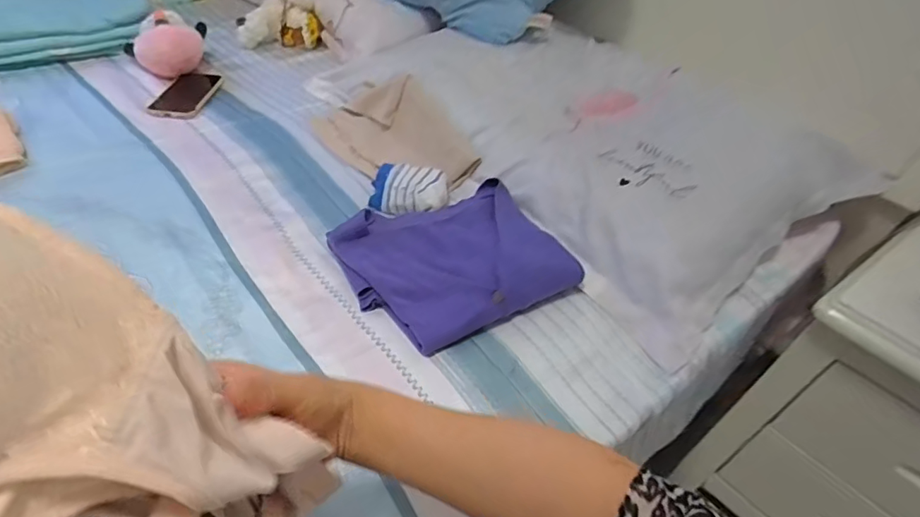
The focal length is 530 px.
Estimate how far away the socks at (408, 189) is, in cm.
71.3
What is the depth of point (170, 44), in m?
0.89
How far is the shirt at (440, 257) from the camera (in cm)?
62.1
